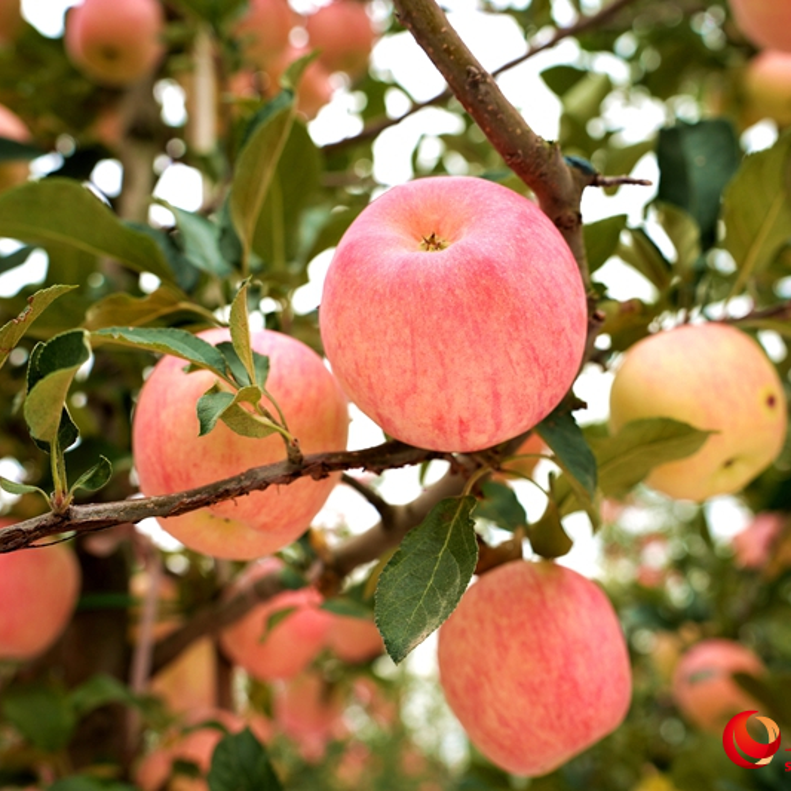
Give the 3D distance separating pixel (583, 629) and the green leaf at pixel (71, 224). Measure in metres. Digits only.
Answer:
0.27
how far past pixel (537, 281) is the green leaf at pixel (71, 224), depth-wise
Measure in metres. Digits only.
Answer:
0.14
How far back from the lens is the ripe apple at pixel (453, 313)? Measure in metres. Digits only.
Answer:
0.36
